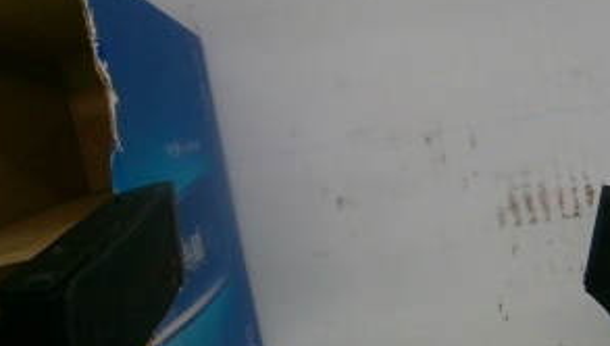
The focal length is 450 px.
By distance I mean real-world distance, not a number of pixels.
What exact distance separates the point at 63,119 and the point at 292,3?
0.559ft

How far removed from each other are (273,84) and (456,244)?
0.174 m

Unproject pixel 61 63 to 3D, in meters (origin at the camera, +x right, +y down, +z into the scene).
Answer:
(-0.162, -0.073, 0.314)

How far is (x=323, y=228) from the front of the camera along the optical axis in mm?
327

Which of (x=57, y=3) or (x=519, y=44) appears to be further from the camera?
(x=519, y=44)

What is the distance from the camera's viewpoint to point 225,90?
0.318 m

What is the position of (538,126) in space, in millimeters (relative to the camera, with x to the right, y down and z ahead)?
(165, -33, 308)

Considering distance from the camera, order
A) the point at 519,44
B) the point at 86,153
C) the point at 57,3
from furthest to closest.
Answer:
the point at 86,153 > the point at 519,44 > the point at 57,3

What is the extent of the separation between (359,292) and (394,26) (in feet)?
0.629

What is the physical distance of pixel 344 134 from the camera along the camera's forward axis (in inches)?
12.47

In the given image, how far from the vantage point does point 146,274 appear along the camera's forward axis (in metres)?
0.080

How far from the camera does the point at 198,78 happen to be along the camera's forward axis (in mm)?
293

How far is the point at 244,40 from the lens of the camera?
0.313 metres

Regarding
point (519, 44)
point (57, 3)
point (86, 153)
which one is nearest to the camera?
point (57, 3)

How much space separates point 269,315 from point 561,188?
23.2 cm

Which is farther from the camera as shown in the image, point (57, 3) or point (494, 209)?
point (494, 209)

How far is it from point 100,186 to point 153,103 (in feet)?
0.500

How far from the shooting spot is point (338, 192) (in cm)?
32.3

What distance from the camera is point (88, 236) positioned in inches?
2.87

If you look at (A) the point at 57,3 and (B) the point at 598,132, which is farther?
(B) the point at 598,132

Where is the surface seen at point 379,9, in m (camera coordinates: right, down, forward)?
(0.051, -0.111, 0.304)

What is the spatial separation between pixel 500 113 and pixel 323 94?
0.125 m

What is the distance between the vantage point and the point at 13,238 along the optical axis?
205 mm
